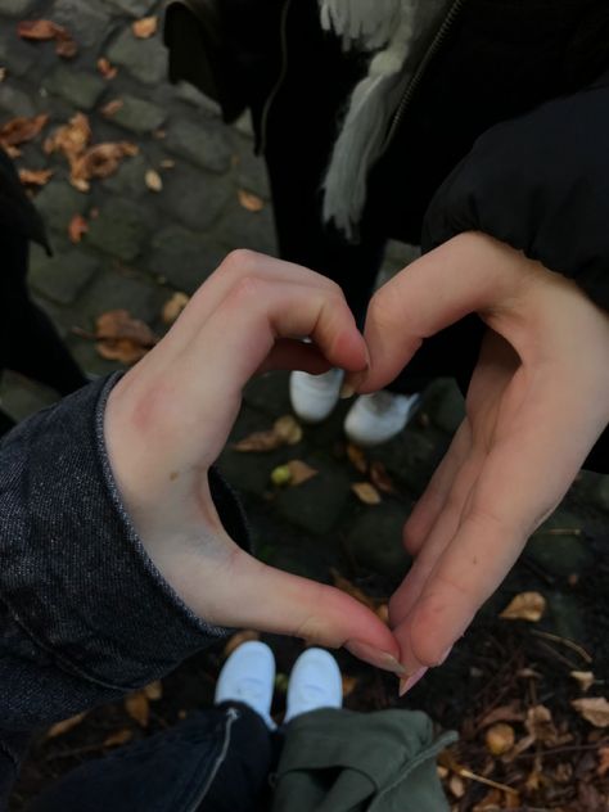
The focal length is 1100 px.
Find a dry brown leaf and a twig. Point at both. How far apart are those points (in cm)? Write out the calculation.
Dry brown leaf: at (100, 162), depth ≈ 212.2 cm
Twig: at (565, 644), depth ≈ 168.1 cm
Difference in the image plane ≈ 114.6 cm
Depth difference = 212.2 − 168.1 = 44.1 cm
Total distance = √(difference in the image plane² + depth difference²) = √(114.6² + 44.1²) = 122.8 cm
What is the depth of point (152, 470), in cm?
94.7
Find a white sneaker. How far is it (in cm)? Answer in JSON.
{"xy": [249, 679], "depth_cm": 163.6}
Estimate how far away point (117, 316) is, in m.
1.947
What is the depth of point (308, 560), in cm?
174.5
